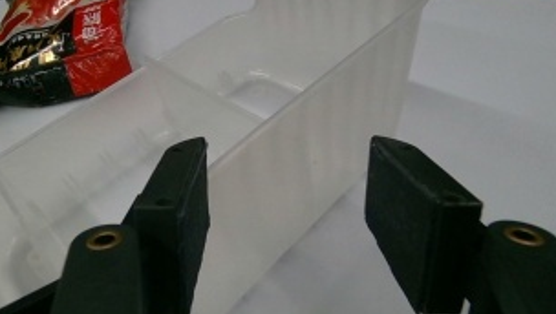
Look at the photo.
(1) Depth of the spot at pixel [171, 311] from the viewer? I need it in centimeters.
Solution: Along the camera's viewing axis, the spot at pixel [171, 311] is 7.5 centimeters out.
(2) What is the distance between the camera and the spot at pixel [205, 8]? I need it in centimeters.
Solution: The spot at pixel [205, 8] sits 40.6 centimeters from the camera.
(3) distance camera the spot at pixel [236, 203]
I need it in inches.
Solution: From the lens, the spot at pixel [236, 203] is about 5.4 inches away.
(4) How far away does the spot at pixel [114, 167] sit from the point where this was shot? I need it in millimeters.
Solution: Along the camera's viewing axis, the spot at pixel [114, 167] is 252 millimeters out.
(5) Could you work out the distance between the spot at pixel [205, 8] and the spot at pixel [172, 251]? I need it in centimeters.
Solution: Straight-line distance, the spot at pixel [205, 8] to the spot at pixel [172, 251]: 38.1 centimeters.
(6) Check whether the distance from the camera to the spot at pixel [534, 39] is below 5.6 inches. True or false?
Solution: false
